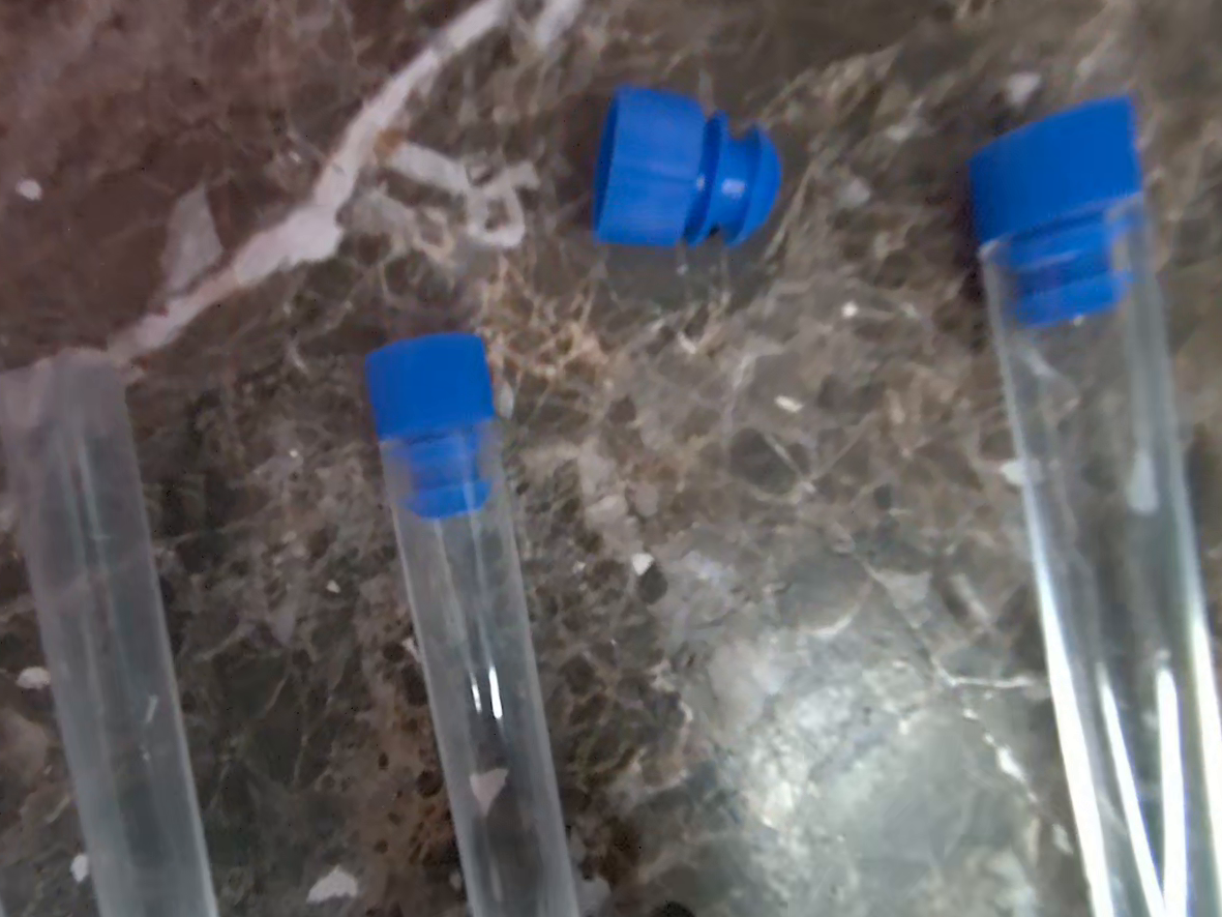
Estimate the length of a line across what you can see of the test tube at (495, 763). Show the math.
Actual size ≈ 1.6 cm
Edge pixels: (443, 772), (550, 754)
Size in the image = sqrt((550 - 443)^2 + (772 - 754)^2) = 109 px
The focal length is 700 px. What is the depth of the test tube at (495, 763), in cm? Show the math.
Depth = focal length * actual size / size in the image = 700 * 1.6 / 109 = 10.3 cm
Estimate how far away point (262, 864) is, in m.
0.107
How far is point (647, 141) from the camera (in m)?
0.078
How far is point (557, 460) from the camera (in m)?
0.097
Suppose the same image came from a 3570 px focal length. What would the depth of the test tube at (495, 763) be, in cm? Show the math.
Depth = focal length * actual size / size in the image = 3570 * 1.6 / 109 = 52.4 cm
